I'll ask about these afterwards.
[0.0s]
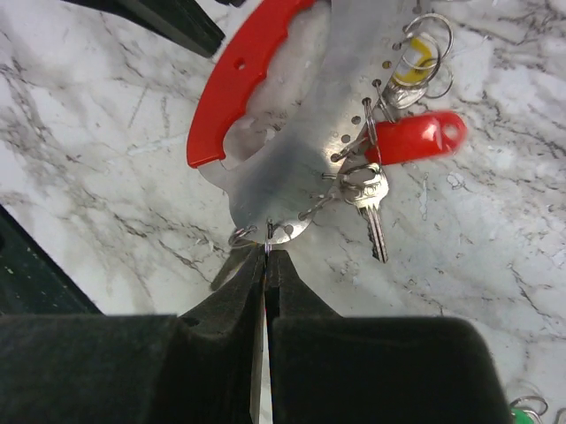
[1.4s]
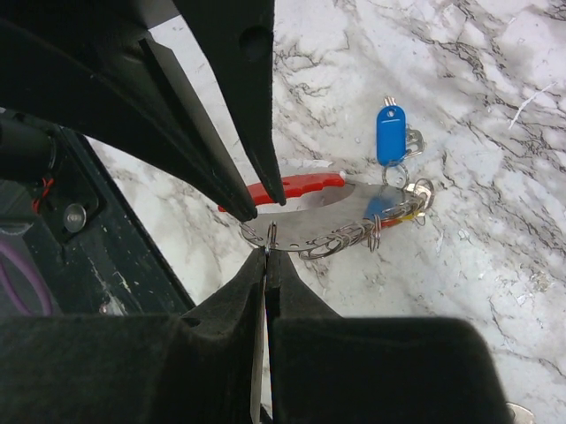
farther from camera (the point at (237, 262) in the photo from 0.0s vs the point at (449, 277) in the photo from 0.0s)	point at (237, 262) in the photo from 0.0s
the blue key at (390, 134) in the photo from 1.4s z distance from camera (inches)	10
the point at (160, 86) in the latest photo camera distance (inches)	4
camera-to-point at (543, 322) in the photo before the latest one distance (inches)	6
